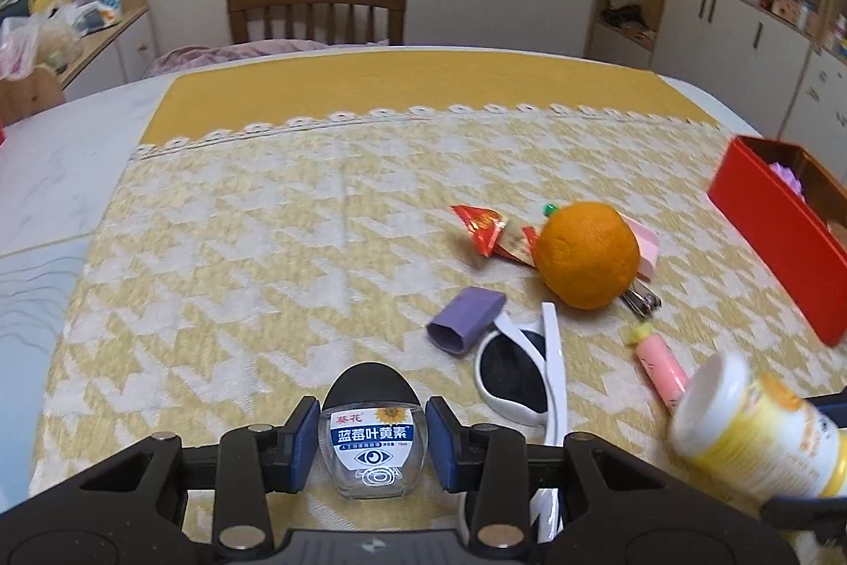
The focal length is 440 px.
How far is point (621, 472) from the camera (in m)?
0.075
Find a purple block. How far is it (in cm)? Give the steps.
Location: (469, 314)
Edges: (439, 348), (488, 289)
Apparent size = √((488 − 439)² + (348 − 289)²) = 77 px
Actual size ≈ 3.6 cm
Distance = focal length × actual size ÷ apparent size = 440 × 3.6 ÷ 77 = 20.6 cm
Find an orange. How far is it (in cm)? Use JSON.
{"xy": [587, 256], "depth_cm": 18.3}
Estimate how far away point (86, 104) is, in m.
0.420
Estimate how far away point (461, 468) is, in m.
0.096
